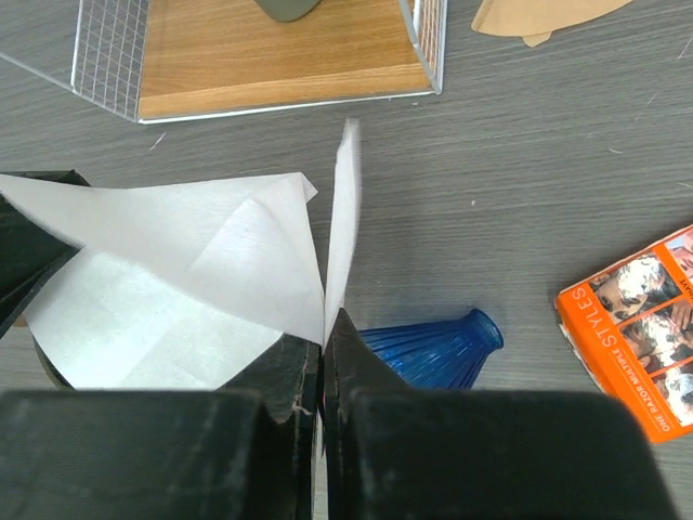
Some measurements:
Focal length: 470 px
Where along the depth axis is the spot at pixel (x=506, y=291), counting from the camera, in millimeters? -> approx. 330 mm
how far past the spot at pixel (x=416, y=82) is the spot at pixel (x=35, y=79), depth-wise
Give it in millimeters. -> approx. 180 mm
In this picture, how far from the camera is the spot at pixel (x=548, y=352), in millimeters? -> approx. 317 mm
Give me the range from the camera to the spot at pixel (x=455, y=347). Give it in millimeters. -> approx. 305 mm
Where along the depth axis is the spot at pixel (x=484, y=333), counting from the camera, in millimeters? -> approx. 306 mm
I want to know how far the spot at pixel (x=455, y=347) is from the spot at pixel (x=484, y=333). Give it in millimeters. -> approx. 21 mm
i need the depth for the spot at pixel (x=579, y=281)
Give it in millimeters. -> approx. 314 mm
